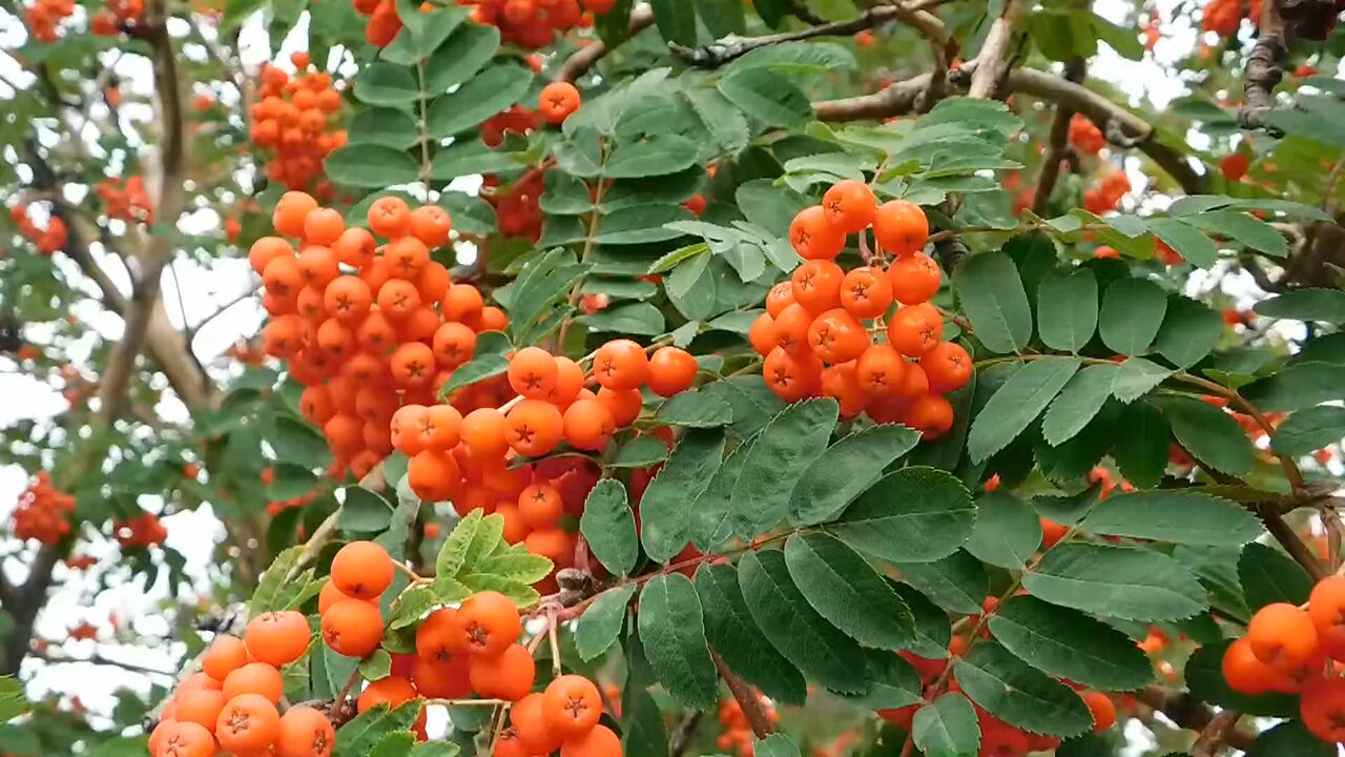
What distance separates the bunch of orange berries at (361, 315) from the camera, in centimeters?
about 41.0 centimeters
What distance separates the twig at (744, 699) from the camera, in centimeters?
about 35.5 centimeters
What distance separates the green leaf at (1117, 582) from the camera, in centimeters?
about 32.0 centimeters
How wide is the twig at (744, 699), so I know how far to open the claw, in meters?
about 0.004 meters
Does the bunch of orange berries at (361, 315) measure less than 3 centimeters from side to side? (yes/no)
no
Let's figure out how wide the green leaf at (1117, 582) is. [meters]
about 0.014 meters
